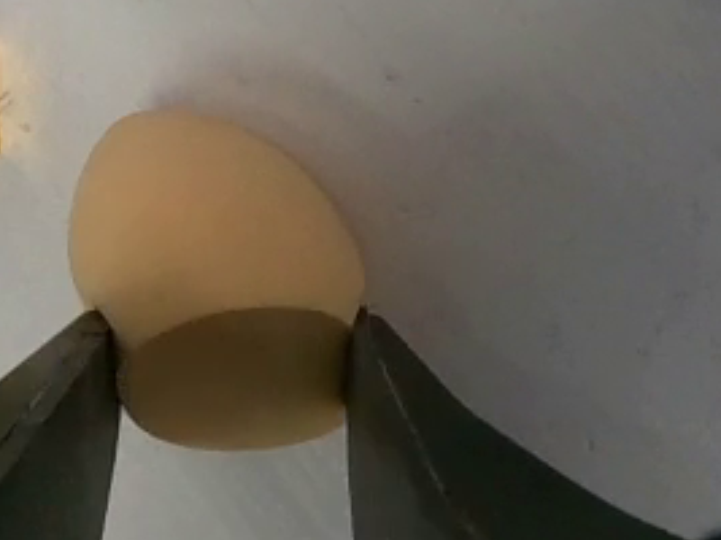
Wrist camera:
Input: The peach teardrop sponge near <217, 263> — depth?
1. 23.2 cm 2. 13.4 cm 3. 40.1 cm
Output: 2
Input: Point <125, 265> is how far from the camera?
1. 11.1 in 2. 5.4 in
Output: 2
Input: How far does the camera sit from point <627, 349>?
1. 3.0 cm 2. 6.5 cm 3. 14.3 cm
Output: 3
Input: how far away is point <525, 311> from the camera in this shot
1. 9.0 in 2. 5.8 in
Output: 2
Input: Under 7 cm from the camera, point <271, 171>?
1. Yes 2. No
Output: 2
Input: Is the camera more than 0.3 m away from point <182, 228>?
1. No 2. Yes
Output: 1
